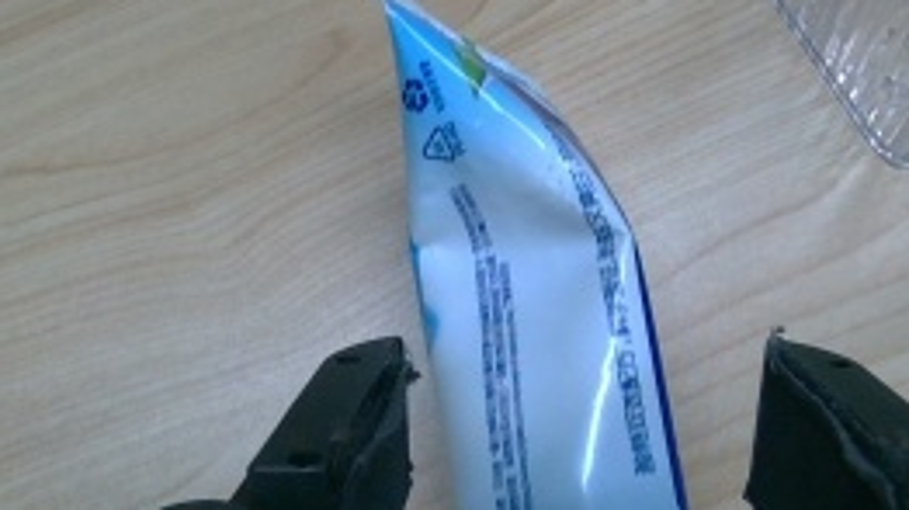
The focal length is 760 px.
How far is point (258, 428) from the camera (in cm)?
16.6
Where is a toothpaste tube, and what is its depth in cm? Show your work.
Pixel: (539, 320)
Endpoints: (438, 392), (657, 356)
Apparent span = √((657 − 438)² + (392 − 356)²) = 222 px
Actual span ≈ 4.1 cm
Depth = focal length × actual span ÷ apparent span = 760 × 4.1 ÷ 222 = 14.0 cm
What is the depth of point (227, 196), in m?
0.185
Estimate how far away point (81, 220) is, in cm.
18.5
